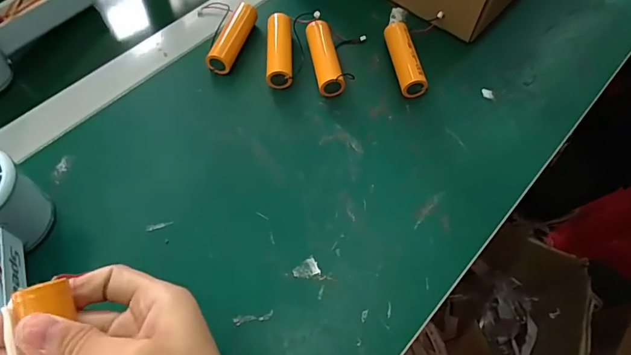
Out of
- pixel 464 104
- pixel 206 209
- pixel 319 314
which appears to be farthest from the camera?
pixel 464 104

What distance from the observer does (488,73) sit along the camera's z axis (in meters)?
0.400

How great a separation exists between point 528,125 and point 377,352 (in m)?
0.231

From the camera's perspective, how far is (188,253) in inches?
11.79

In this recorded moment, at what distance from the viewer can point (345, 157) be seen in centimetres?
34.4

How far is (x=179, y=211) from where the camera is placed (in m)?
0.317

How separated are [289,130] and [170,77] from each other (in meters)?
0.118

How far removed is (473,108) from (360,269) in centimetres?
17.8

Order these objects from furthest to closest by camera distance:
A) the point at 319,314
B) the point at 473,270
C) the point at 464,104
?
the point at 473,270 > the point at 464,104 > the point at 319,314

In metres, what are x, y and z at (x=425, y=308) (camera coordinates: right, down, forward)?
(0.072, 0.086, 0.286)

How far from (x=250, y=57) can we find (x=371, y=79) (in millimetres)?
111

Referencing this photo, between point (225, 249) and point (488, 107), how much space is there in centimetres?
24.9

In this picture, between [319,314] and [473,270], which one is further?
[473,270]

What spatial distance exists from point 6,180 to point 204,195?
0.121 meters

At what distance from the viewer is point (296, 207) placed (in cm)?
32.1

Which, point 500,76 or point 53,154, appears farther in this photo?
point 500,76

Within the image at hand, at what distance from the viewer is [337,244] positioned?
308 mm

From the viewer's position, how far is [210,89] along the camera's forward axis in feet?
1.232

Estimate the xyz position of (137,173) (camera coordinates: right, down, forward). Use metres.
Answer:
(-0.136, -0.003, 0.332)

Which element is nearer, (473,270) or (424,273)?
(424,273)

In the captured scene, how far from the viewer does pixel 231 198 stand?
0.323m

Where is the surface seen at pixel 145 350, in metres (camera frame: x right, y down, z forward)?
(-0.065, 0.066, 0.165)

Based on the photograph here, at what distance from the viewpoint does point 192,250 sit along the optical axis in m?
0.301
